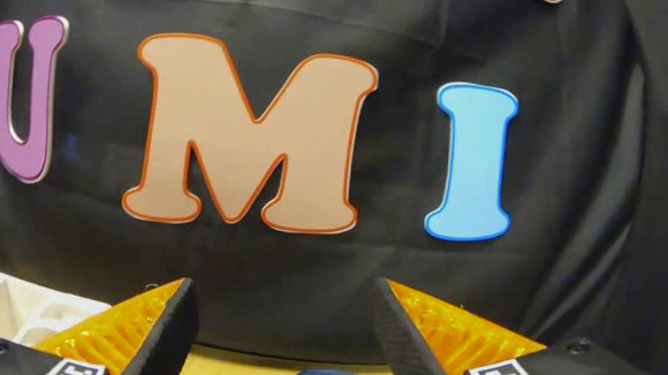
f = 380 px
The camera's distance to the spot at (81, 253) comes out to 53 cm.
The image puts the spot at (567, 314) at a depth of 65 cm.
The spot at (513, 4) and the spot at (15, 134) are 95 cm apart.
In terms of distance to the camera, between the spot at (490, 242) and the spot at (15, 134) the larger belongs to the spot at (490, 242).
